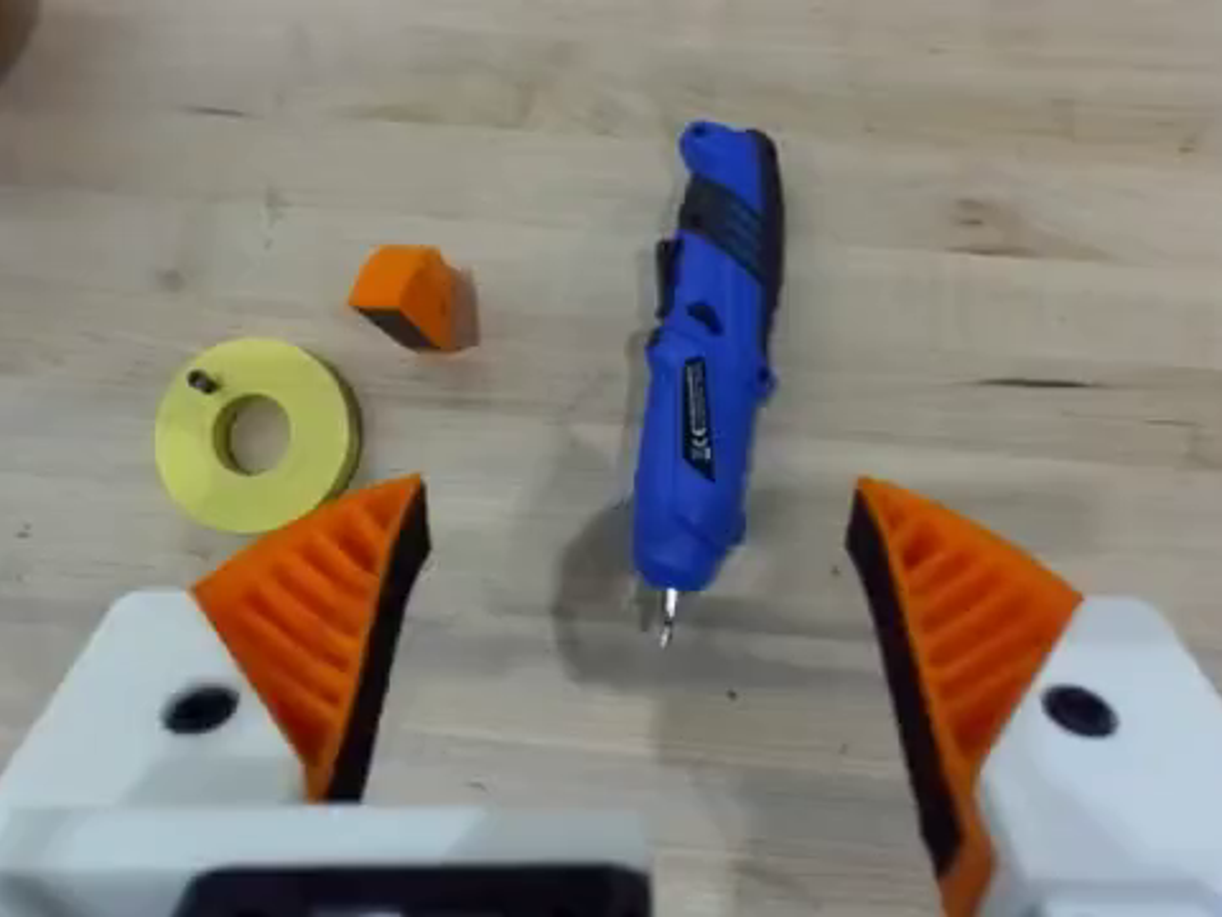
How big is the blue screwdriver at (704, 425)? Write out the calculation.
Actual span ≈ 20.2 cm
Endpoints: (689, 591), (732, 127)
Span in the image = √((732 - 689)² + (591 - 127)²) = 466 px
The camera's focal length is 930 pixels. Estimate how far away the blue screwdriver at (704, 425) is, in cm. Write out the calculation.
Depth = focal length · actual span / span in the image = 930 · 20.2 / 466 = 40.3 cm
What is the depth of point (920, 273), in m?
0.434
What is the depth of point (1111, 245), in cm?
43.3
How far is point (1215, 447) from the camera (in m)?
0.423
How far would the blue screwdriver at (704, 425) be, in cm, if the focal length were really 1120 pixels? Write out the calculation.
Depth = focal length · actual span / span in the image = 1120 · 20.2 / 466 = 48.5 cm
